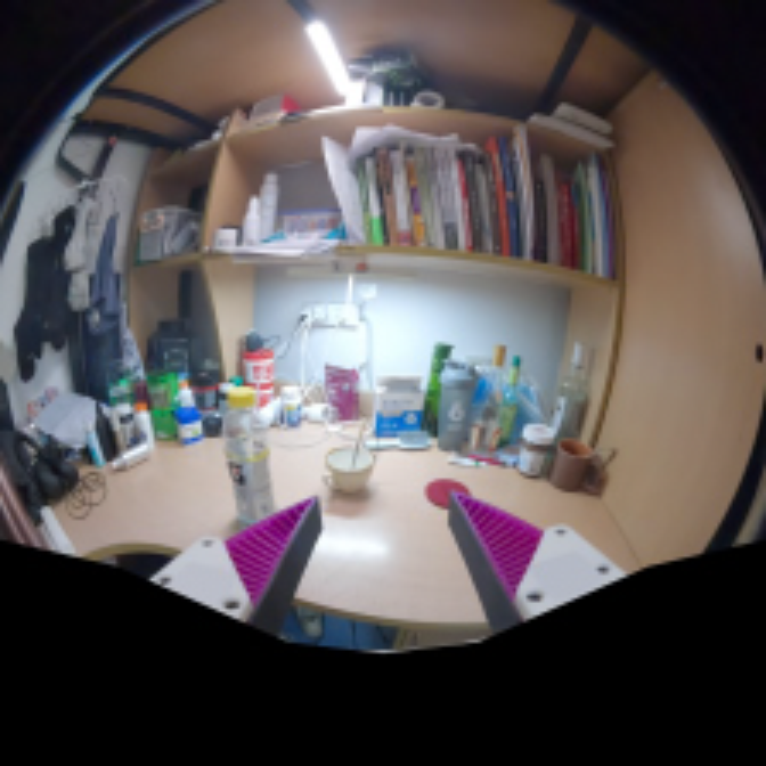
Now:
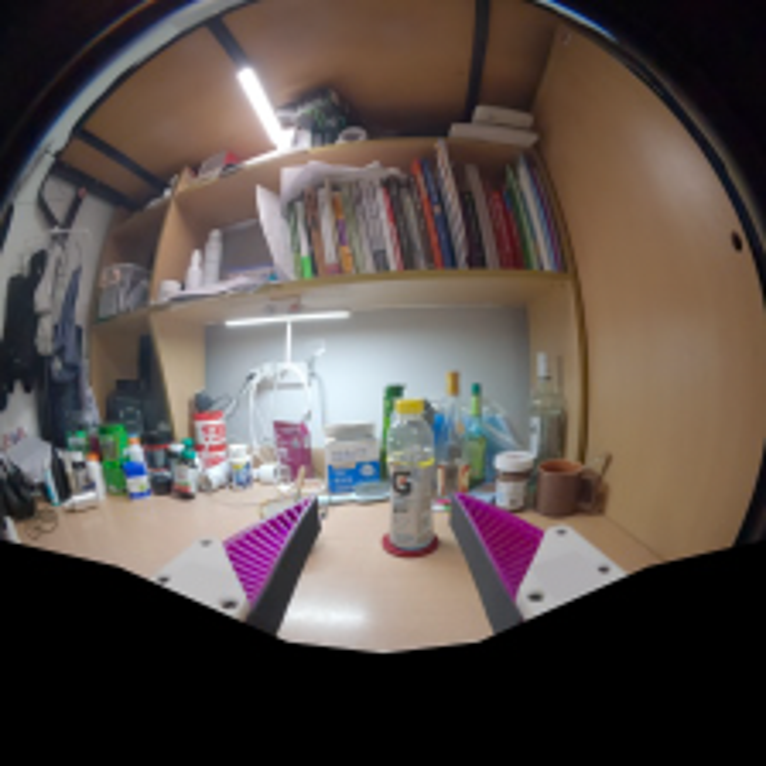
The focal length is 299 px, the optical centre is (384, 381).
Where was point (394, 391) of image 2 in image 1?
[443, 351]
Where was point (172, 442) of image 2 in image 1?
[222, 382]
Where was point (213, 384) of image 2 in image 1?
[262, 321]
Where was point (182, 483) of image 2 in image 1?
[234, 426]
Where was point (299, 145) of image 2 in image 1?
[370, 101]
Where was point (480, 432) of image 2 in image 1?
[513, 400]
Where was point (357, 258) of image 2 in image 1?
[428, 228]
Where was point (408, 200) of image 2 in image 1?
[482, 176]
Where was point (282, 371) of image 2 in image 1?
[332, 313]
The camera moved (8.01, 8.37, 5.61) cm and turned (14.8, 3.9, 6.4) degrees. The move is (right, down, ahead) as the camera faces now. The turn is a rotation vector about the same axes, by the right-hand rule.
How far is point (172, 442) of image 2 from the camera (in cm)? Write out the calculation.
Match in image 1: (222, 382)
Lens distortion: too large to triangulate
Estimated depth ≈ 67.7 cm
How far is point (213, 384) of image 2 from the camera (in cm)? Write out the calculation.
Match in image 1: (262, 321)
Lens distortion: too large to triangulate
Estimated depth ≈ 96.7 cm
